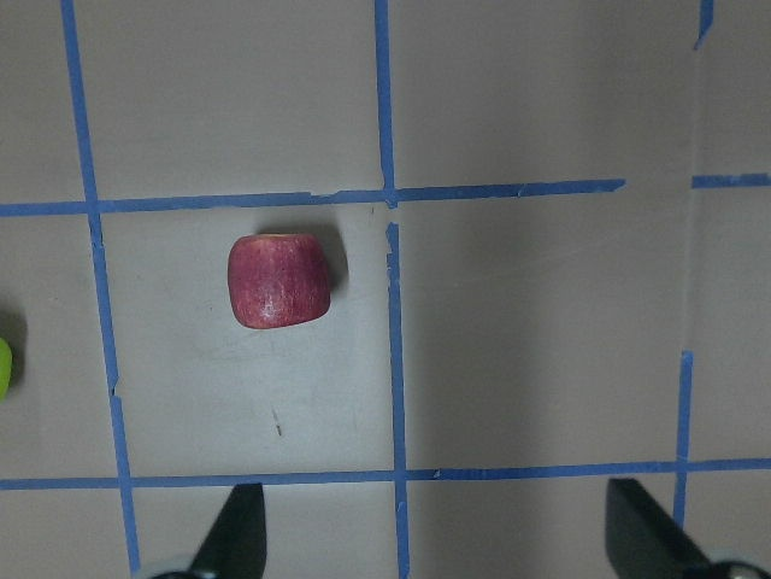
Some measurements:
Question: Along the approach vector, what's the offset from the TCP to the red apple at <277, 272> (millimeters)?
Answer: 229 millimeters.

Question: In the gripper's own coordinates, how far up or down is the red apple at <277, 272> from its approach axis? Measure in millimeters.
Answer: 45 millimeters up.

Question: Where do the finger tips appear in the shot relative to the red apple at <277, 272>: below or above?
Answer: Below.

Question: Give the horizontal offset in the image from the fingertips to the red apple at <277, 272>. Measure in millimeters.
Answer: 90 millimeters left.

